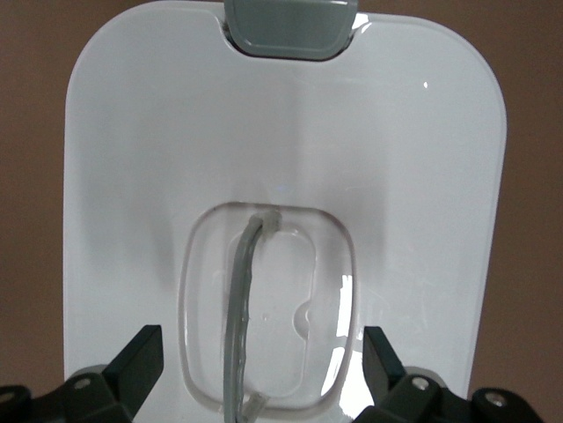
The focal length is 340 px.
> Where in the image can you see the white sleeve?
I don't see any white sleeve in this image.
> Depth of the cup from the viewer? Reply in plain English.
I don't see any cup in this image.
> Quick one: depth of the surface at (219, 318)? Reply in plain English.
I'd estimate 19.4 centimeters.
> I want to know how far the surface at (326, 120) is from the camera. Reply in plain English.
17.3 centimeters, roughly.
